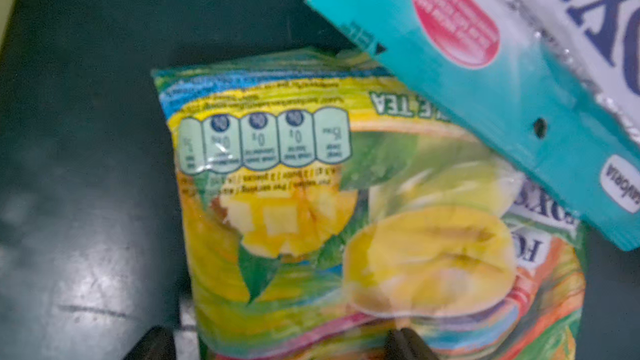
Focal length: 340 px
Question: Rotate the picture 90 degrees clockwise: which edge, top or bottom, is the teal packet at [538, 17] now closer to?
Answer: bottom

Question: If the gripper is at the image centre, which way, right or left, must it move in the image to reach the teal packet at [538, 17]?
Answer: right

